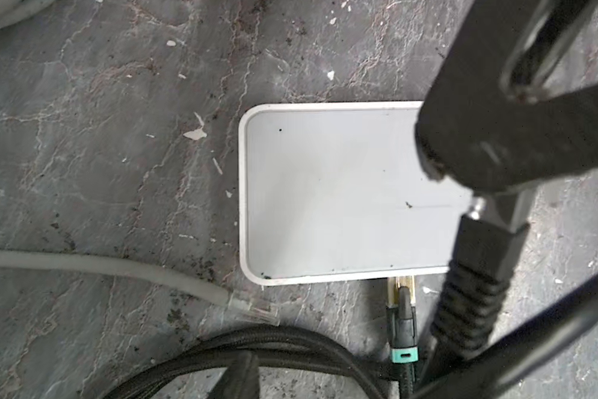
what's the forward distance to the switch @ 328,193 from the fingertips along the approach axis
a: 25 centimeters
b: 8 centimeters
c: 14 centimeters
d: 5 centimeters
b
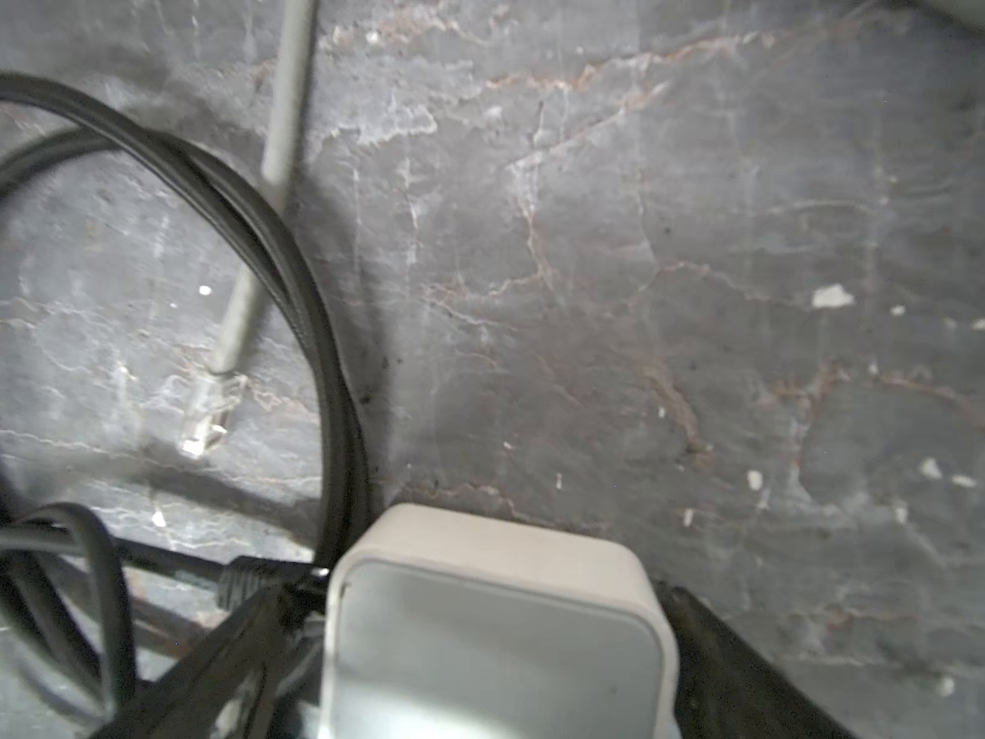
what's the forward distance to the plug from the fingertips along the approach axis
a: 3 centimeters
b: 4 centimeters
b
